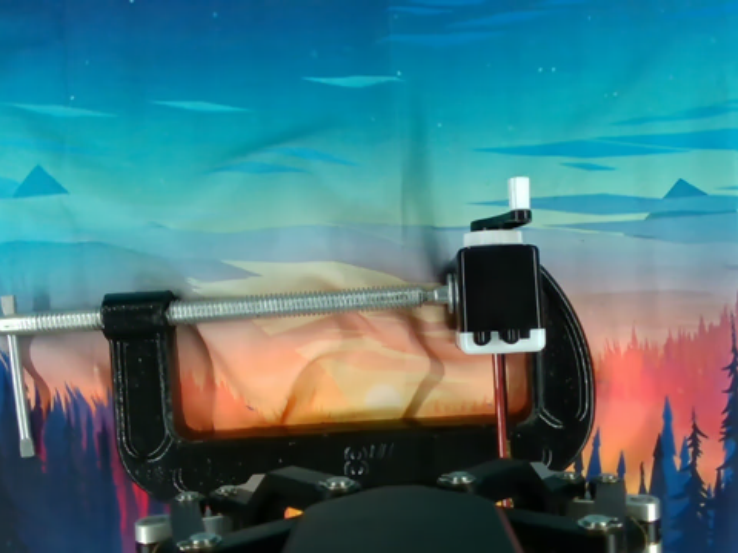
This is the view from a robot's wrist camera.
### Please determine how far apart point (x=191, y=260) and point (x=443, y=295) are. Answer in cm. Use a full sentence.
The distance from point (x=191, y=260) to point (x=443, y=295) is 16.2 cm.

### Compute the norm of the vector from point (x=386, y=131) to point (x=305, y=377). Answer in cm. Use a full sentence.
The distance separating point (x=386, y=131) and point (x=305, y=377) is roughly 16.6 cm.

### In three-dimensional space, how far apart are point (x=132, y=241) and point (x=649, y=209) in cm? Use a full sentence.
A string stretched from point (x=132, y=241) to point (x=649, y=209) would measure 33.2 cm.

